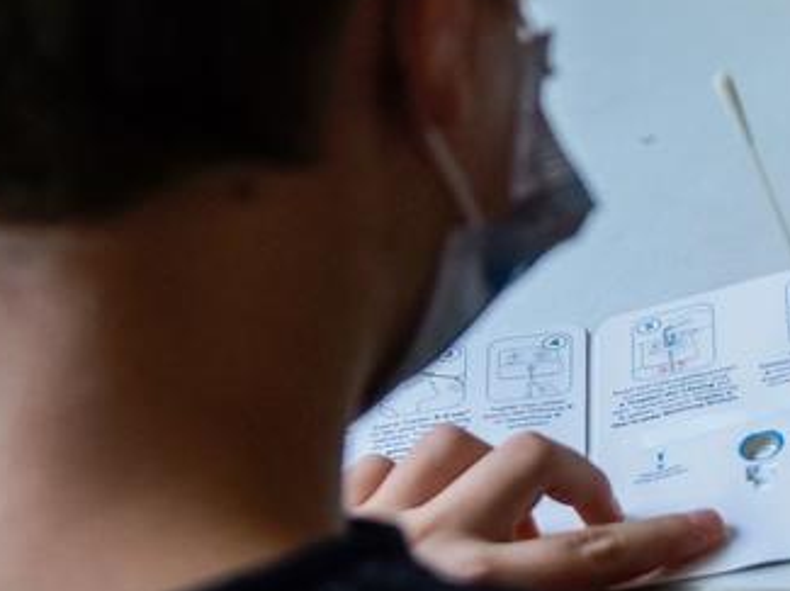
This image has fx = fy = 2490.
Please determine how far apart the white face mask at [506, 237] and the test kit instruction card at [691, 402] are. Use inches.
5.7 in
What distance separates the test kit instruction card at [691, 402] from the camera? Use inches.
31.9 in
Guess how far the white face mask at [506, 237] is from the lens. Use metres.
0.684 m
